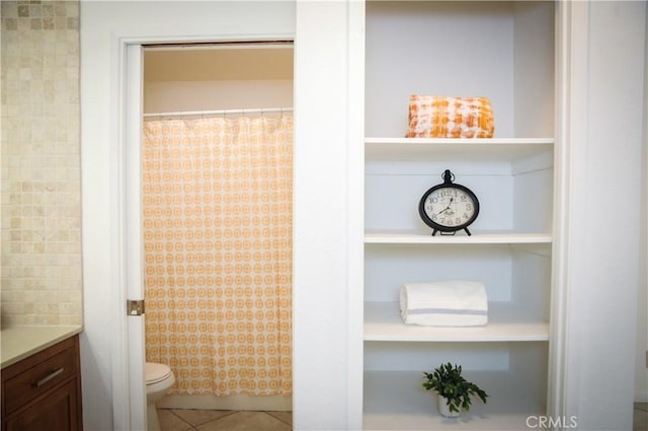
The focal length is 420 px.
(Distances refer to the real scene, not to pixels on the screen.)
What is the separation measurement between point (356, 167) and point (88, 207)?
119 centimetres

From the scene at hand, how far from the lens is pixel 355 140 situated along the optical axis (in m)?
1.39

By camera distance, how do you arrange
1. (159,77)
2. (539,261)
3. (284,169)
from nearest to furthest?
(539,261) < (284,169) < (159,77)

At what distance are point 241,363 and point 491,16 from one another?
255 cm

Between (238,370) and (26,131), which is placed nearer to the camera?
(26,131)

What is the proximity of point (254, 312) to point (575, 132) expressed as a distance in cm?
215

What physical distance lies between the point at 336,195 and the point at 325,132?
214 mm

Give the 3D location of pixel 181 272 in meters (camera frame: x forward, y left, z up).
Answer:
(2.81, 0.96, -0.38)

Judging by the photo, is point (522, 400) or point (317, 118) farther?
point (522, 400)

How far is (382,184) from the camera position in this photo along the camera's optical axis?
194 centimetres

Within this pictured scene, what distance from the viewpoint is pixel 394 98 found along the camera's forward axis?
6.46 feet

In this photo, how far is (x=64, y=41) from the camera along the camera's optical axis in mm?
1765

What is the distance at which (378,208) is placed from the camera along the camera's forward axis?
193 cm

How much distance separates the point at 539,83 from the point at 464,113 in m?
0.46

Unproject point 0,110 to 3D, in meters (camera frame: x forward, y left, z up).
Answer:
(1.77, 1.38, 0.45)

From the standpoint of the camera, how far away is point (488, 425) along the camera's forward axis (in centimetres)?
157

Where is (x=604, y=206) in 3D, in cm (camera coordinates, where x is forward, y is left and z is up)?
(138, -93, 3)

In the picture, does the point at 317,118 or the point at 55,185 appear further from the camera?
the point at 55,185

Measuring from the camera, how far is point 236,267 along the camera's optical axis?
278 cm

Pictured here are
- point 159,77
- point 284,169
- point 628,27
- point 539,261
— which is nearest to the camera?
point 628,27

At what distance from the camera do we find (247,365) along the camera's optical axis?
287cm

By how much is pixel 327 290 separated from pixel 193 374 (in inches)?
76.7

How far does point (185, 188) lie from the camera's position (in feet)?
9.09
